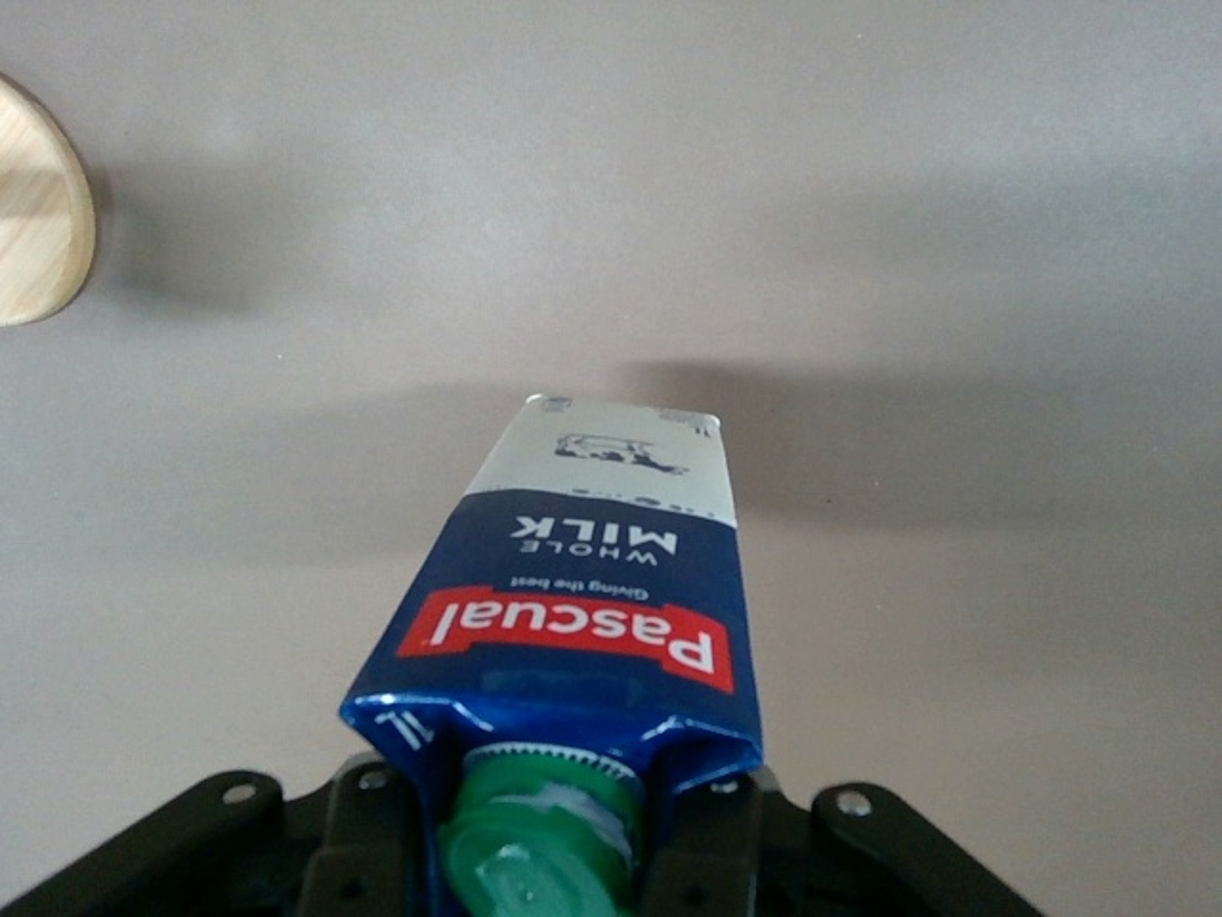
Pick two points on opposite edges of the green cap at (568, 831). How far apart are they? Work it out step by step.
Physical size ≈ 3.0 cm
Edges: (440, 831), (638, 831)
Apparent size = 638 - 440 = 198 px
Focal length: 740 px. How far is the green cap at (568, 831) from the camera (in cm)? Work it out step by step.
Depth = focal length · physical size / apparent size = 740 · 3.0 / 198 = 11.2 cm
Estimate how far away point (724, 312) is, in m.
0.369
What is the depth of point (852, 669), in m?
0.425
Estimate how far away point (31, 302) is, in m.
0.393
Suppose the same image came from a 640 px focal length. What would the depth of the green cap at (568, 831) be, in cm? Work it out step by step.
Depth = focal length · physical size / apparent size = 640 · 3.0 / 198 = 9.7 cm
